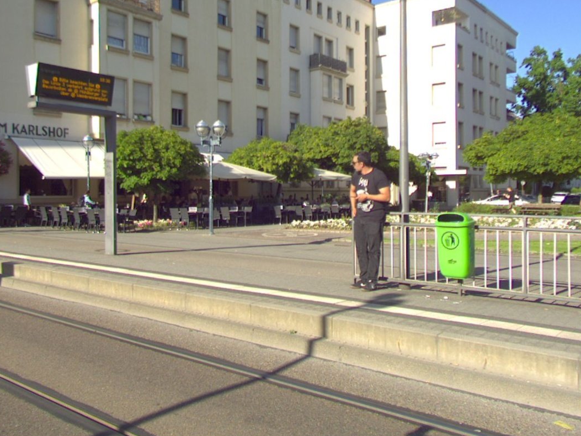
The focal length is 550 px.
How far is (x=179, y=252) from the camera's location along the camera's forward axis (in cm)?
1217

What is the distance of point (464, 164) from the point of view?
4935cm

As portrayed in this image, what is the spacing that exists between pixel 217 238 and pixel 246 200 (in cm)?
1298

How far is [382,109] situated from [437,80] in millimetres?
5615

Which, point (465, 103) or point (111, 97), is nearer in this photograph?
point (111, 97)

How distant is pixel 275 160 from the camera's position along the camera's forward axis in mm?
28639

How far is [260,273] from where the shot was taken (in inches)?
334

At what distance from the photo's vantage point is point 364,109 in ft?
165

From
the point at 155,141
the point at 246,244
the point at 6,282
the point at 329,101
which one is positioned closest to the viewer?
the point at 6,282

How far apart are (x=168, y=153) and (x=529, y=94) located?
62747 mm

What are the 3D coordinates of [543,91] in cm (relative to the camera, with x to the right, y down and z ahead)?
(3082, -1512, 6955)

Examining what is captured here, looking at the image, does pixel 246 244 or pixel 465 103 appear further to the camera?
pixel 465 103

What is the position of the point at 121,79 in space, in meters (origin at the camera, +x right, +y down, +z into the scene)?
(-8.81, -6.96, 27.63)

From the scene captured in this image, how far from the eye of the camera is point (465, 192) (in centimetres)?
5045

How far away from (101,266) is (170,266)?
1.14 meters

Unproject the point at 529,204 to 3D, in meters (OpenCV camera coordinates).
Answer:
(13.71, -0.80, 33.00)

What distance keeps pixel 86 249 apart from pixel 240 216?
12380 millimetres

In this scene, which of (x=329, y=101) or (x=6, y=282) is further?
(x=329, y=101)

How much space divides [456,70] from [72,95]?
141 feet

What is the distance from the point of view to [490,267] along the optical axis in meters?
6.39

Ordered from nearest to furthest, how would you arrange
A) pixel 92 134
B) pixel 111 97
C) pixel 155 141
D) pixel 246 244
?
pixel 111 97 < pixel 246 244 < pixel 155 141 < pixel 92 134

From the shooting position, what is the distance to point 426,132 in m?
48.7

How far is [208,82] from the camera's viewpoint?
3399 cm
